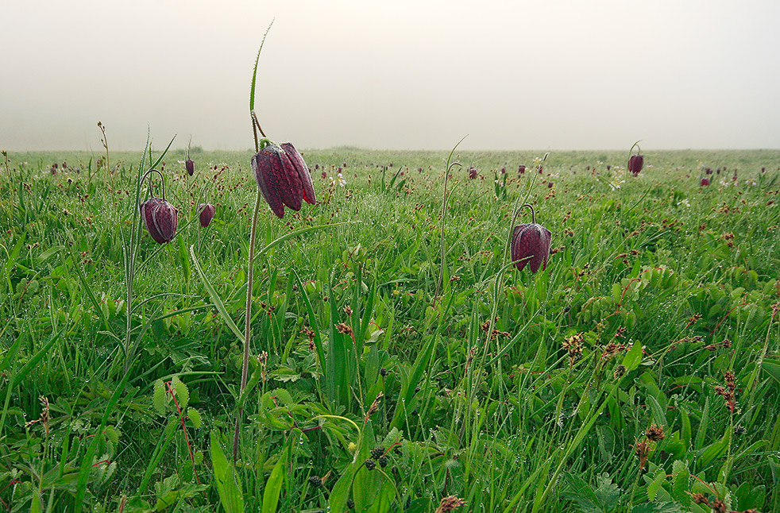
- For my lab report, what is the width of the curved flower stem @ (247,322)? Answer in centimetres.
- 0.3 centimetres
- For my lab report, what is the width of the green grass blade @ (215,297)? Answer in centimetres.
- 0.4 centimetres
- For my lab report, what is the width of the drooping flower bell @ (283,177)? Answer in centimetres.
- 2.9 centimetres
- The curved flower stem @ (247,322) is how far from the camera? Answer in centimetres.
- 29.7 centimetres
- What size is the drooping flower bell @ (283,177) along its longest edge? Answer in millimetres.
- 43 millimetres
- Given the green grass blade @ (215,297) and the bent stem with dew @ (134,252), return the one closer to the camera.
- The green grass blade
